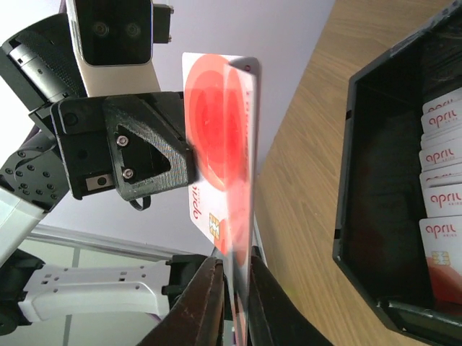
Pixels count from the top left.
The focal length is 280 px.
Input: Along the approach vector, what's the offset from the TCP to the red-marked card at (211, 104)?
Output: 3.3 centimetres
Input: In the wrist-mounted camera's picture, how far above or below the tool's aim does the red-marked card at (211, 104) appear?
Output: 4.9 centimetres up
Input: Is the white VIP card at (442, 200) within a radius of 40 centimetres around the gripper fingertips? Return a boolean.
Output: true
Input: How far do I need to slide sideways to line up with the red-marked card at (211, 104)?
Output: 0.8 centimetres left
